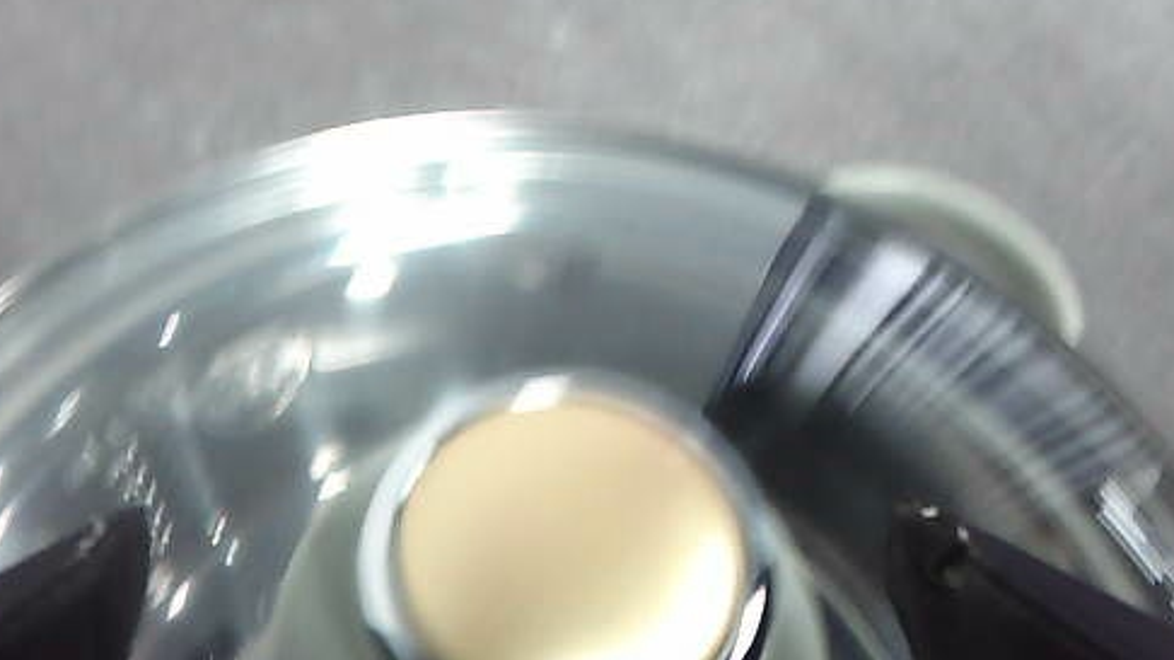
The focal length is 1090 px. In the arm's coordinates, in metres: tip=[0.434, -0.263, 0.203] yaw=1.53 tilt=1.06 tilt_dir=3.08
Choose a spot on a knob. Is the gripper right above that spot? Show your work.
Knob: at (566, 581)
Spot straight below the gripper: (521, 537)
Offset right in the image: about 0.005 m
Offset up in the image: about -0.006 m
Image right, in the arm's axes = (cos(yaw), sin(yaw)) = (cos(1.53), sin(1.53)) = (0.041, 0.999)
Image up, in the arm's axes = (-sin(yaw), cos(yaw)) = (-0.999, 0.041)
Move = offset right * image right + offset up * image up = 0.005 * (0.041, 0.999) + (-0.006) * (-0.999, 0.041) = (0.006, 0.005) m
Target = tip + move = (0.434, -0.263) + (0.006, 0.005) = (0.440, -0.258) m
Length of the move = sqrt(0.006^2 + 0.005^2) = 0.008 m
Lined up (within 0.02 m)? 0.008 < 0.02, so yes
